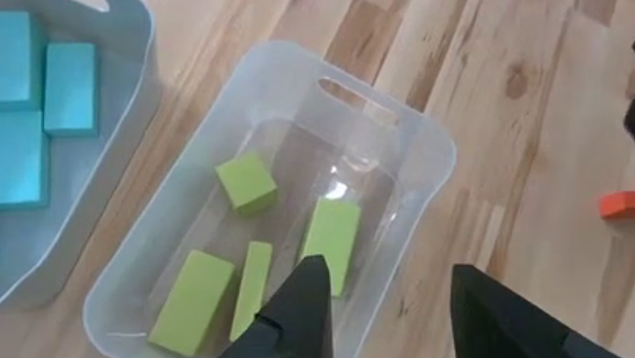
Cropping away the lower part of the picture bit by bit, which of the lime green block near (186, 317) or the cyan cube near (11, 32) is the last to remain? the cyan cube
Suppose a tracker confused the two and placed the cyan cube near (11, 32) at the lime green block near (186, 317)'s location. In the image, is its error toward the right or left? right
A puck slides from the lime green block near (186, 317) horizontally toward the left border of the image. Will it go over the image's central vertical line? no
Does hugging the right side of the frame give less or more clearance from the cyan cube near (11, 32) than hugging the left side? more
